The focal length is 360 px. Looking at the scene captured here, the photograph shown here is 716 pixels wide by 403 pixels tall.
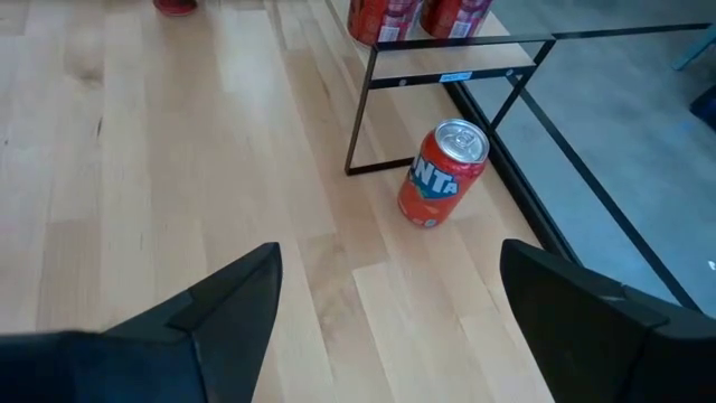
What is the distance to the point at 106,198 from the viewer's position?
382mm

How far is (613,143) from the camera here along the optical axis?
6.345ft

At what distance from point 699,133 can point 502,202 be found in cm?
250.0

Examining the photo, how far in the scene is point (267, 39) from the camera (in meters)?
0.57

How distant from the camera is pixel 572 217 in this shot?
1.59m

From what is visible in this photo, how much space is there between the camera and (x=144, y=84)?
47.6 centimetres

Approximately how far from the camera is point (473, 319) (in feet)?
1.25

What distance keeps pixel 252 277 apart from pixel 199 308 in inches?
0.64

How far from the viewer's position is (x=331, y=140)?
0.48 metres

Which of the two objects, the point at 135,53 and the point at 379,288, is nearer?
the point at 379,288

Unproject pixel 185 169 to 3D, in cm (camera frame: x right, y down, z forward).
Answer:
(-19.8, -3.7, 41.7)

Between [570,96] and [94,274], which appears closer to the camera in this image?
[94,274]

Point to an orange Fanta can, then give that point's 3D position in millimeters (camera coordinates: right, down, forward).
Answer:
(444, 172), at (83, -27, 345)

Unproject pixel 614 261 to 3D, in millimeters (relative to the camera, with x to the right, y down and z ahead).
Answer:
(1077, 250, 1507)

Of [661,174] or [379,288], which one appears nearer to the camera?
[379,288]

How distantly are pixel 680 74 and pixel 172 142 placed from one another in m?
3.30

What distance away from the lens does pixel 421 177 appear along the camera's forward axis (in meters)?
0.37

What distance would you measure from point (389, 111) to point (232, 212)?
266mm
